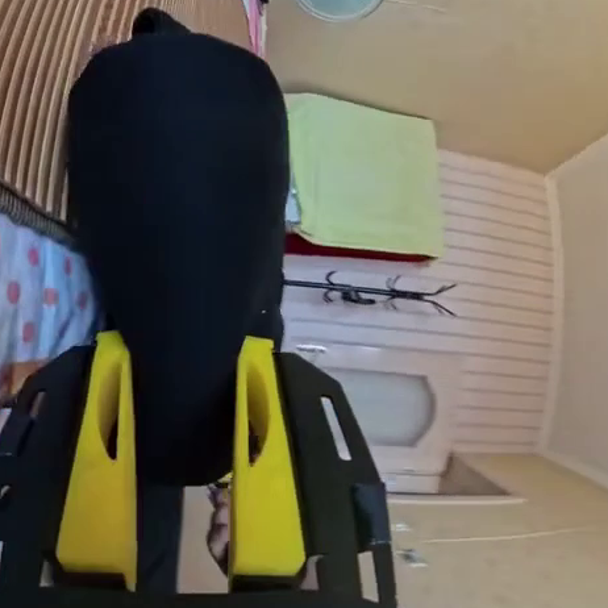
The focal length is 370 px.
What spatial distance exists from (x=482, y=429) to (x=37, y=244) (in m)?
3.201

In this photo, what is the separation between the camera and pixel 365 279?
2.648 m

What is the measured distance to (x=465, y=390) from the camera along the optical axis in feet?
9.033

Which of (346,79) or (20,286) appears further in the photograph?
(346,79)

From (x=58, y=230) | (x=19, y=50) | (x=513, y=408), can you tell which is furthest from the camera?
(x=513, y=408)

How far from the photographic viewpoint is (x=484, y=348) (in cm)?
278.3

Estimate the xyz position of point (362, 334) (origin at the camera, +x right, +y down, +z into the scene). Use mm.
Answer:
(420, 213, 2678)

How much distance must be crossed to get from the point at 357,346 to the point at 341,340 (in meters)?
0.124

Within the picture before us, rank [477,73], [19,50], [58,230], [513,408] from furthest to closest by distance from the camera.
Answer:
[513,408] > [477,73] > [58,230] > [19,50]

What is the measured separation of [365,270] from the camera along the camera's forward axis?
2649 millimetres

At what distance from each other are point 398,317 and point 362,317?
263mm

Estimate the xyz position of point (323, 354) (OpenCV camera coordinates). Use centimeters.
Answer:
(14.1, 35.4, 265.5)

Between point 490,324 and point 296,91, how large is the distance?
7.087 ft

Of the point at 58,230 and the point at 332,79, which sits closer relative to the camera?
the point at 58,230

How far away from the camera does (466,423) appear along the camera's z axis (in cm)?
274.8

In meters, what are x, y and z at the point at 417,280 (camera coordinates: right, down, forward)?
(0.827, -0.171, 2.705)

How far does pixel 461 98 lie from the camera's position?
2297 mm

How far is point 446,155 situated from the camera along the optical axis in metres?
2.816

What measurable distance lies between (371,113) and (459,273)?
1.279 meters

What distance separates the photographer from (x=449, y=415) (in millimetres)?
2731

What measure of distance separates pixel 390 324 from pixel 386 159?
112.1cm

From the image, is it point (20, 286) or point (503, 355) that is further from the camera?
point (503, 355)

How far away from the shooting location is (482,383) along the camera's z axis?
277.4 centimetres
